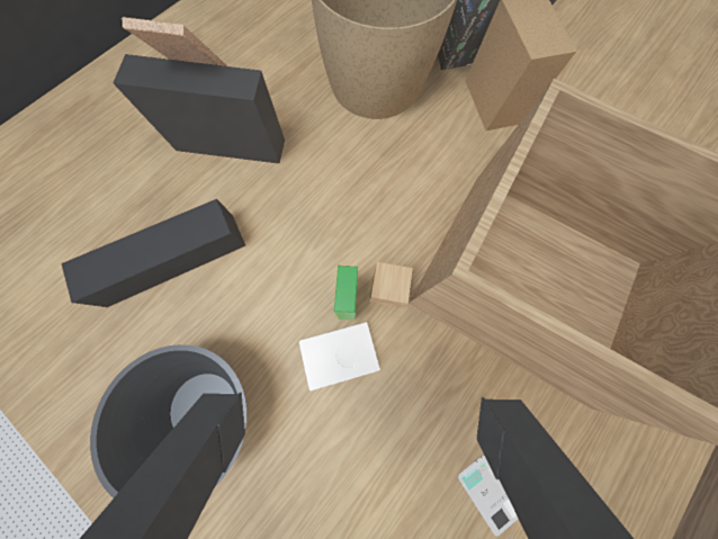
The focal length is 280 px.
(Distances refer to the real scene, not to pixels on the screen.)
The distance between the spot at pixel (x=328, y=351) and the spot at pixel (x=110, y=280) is 0.200 meters.
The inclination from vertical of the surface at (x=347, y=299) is 90°.
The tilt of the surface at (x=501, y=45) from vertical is 0°.
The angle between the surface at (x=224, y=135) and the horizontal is 90°.
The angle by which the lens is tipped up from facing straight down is 14°.
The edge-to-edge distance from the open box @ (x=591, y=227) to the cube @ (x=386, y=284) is 0.007 meters.
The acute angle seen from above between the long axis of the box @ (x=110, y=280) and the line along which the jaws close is 28°.
